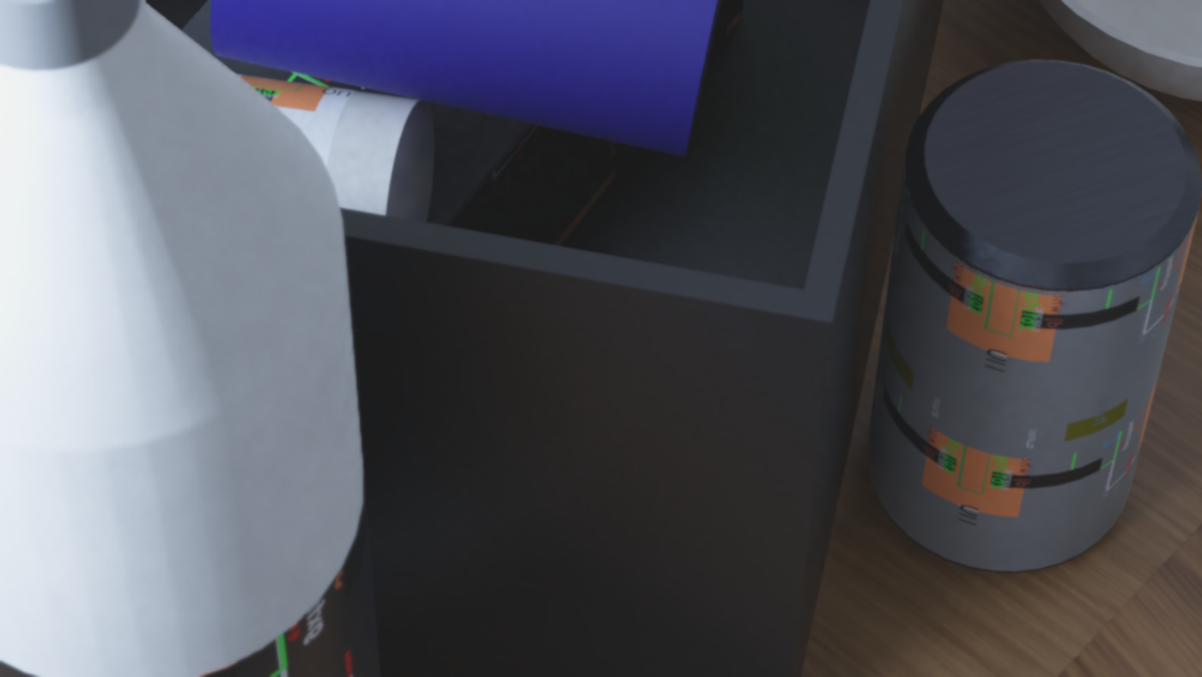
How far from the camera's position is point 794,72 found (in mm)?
913

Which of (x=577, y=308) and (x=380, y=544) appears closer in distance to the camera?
(x=577, y=308)

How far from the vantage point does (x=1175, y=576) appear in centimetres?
82.2

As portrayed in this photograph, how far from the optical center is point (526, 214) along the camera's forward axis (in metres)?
0.843

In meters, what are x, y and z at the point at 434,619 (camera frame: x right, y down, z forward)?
(-0.039, 0.065, 0.776)

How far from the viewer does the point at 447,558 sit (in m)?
0.754

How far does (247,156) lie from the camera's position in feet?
1.844

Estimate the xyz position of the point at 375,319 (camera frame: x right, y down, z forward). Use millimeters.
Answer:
(-46, -4, 686)

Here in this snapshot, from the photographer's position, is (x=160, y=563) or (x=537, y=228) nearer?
(x=160, y=563)

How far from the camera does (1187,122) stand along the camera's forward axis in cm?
90.8

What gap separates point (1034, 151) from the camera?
74.3 cm

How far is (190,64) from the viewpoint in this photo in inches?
21.78

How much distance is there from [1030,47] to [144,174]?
1.412 feet

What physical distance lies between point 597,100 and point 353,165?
0.057 m

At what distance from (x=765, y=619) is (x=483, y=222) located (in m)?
0.134

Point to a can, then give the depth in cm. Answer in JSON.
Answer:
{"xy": [1028, 311], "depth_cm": 73.3}

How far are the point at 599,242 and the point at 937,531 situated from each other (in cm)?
12.7

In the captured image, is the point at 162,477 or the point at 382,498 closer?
the point at 162,477
